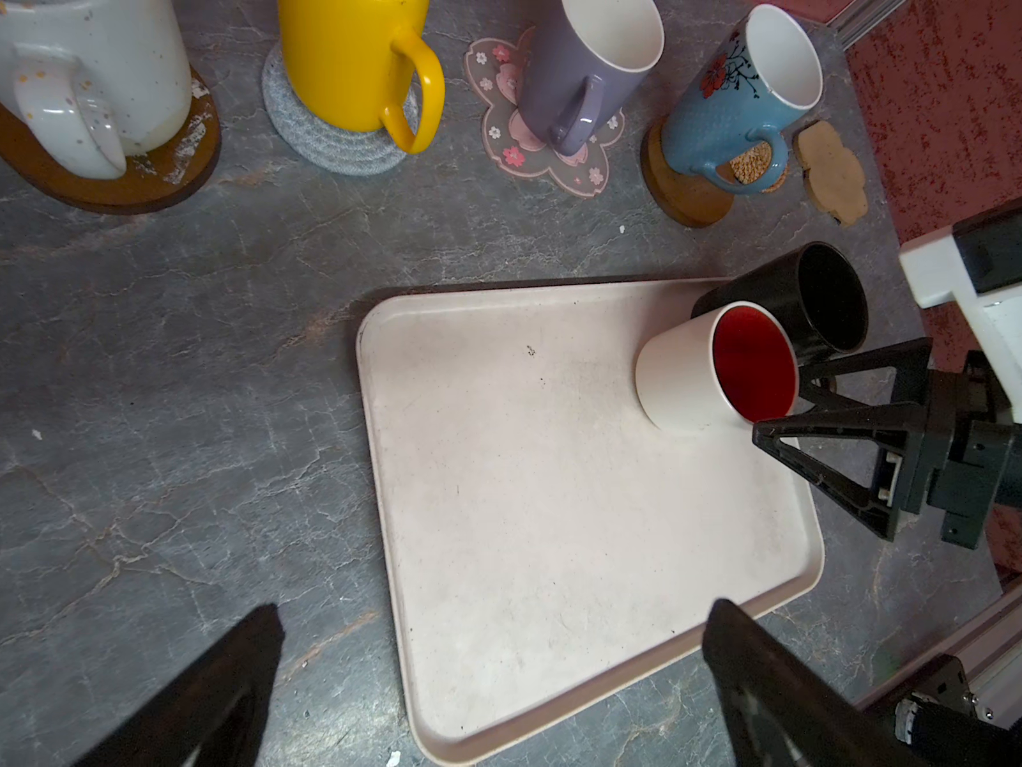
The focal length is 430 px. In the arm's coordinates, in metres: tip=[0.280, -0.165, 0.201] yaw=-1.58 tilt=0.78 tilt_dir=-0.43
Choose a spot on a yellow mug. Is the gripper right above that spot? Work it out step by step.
Yellow mug: at (354, 46)
Spot straight below the gripper: (381, 539)
Error right in the image ≈ -0.036 m
Error up in the image ≈ 0.246 m
Image right, in the arm's axes = (cos(yaw), sin(yaw)) = (cos(-1.58), sin(-1.58)) = (-0.009, -1.000)
Image up, in the arm's axes = (-sin(yaw), cos(yaw)) = (1.000, -0.009)
Move = error right * image right + error up * image up = -0.036 * (-0.009, -1.000) + 0.246 * (1.000, -0.009) = (0.246, 0.034) m
New position = tip + move = (0.280, -0.165) + (0.246, 0.034) = (0.526, -0.131) m
Length of the move = sqrt(0.246^2 + 0.034^2) = 0.248 m
Lined up (within 0.02 m)? 0.248 >= 0.02, so no
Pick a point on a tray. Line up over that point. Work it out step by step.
Tray: at (572, 528)
Spot straight below the gripper: (381, 539)
Error right in the image ≈ 0.137 m
Error up in the image ≈ -0.001 m
Image right, in the arm's axes = (cos(yaw), sin(yaw)) = (cos(-1.58), sin(-1.58)) = (-0.009, -1.000)
Image up, in the arm's axes = (-sin(yaw), cos(yaw)) = (1.000, -0.009)
Move = error right * image right + error up * image up = 0.137 * (-0.009, -1.000) + (-0.001) * (1.000, -0.009) = (-0.002, -0.137) m
New position = tip + move = (0.280, -0.165) + (-0.002, -0.137) = (0.278, -0.302) m
Length of the move = sqrt((-0.002)^2 + (-0.137)^2) = 0.137 m
Already lined up (within 0.02 m)? 0.137 >= 0.02, so no
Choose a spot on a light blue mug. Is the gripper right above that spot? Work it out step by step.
Light blue mug: at (755, 89)
Spot straight below the gripper: (381, 539)
Error right in the image ≈ 0.239 m
Error up in the image ≈ 0.292 m
Image right, in the arm's axes = (cos(yaw), sin(yaw)) = (cos(-1.58), sin(-1.58)) = (-0.009, -1.000)
Image up, in the arm's axes = (-sin(yaw), cos(yaw)) = (1.000, -0.009)
Move = error right * image right + error up * image up = 0.239 * (-0.009, -1.000) + 0.292 * (1.000, -0.009) = (0.290, -0.242) m
New position = tip + move = (0.280, -0.165) + (0.290, -0.242) = (0.570, -0.407) m
Length of the move = sqrt(0.290^2 + (-0.242)^2) = 0.378 m
Lined up (within 0.02 m)? 0.378 >= 0.02, so no
